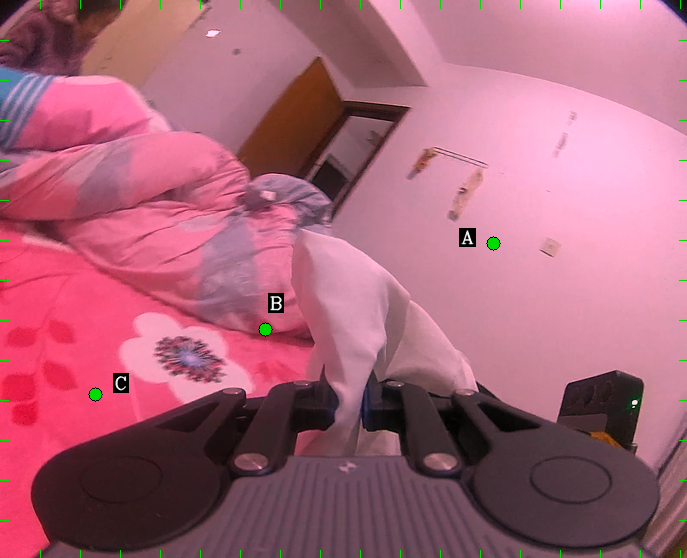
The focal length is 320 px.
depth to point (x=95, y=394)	27.3 cm.
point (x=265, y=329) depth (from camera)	72.9 cm.
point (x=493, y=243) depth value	160.2 cm.
